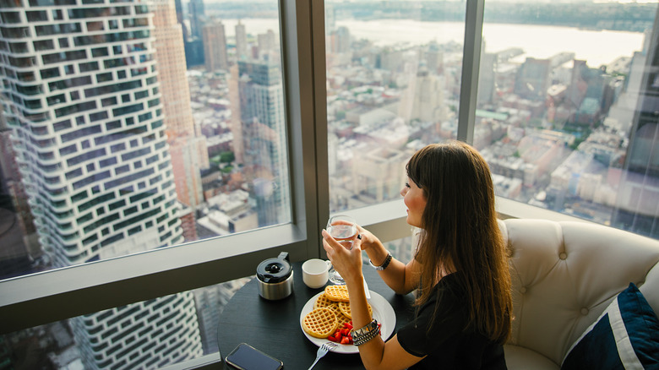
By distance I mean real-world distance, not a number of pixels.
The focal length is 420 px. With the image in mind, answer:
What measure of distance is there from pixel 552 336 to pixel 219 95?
1.58m

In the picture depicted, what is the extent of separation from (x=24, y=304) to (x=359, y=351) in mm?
1209

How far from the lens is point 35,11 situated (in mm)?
1425

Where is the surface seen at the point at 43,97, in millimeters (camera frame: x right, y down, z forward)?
(-1024, -313, 1497)

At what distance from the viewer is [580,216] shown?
6.49ft

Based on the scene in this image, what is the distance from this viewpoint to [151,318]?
1.92m

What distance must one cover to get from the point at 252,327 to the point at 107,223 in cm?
78

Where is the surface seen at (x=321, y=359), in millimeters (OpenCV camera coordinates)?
(-24, 520, 1247)

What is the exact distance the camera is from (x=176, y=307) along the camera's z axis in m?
1.96

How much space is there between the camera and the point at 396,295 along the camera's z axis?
151 cm

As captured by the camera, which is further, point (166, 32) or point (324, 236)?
point (166, 32)

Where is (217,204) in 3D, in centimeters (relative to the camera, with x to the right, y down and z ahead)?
(-50, 8, 185)

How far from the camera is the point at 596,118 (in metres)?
1.86

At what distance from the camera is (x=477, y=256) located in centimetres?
116

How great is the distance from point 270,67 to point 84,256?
3.58ft

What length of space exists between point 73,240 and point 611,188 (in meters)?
2.30

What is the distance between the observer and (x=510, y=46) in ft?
6.68

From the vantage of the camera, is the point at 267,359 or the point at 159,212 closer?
the point at 267,359

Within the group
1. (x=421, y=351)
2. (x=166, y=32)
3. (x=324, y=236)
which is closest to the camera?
(x=421, y=351)

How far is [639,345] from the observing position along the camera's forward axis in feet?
3.70

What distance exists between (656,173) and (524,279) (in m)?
0.78

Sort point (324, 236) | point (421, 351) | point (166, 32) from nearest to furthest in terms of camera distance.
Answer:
point (421, 351), point (324, 236), point (166, 32)

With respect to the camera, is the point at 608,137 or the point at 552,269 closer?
the point at 552,269
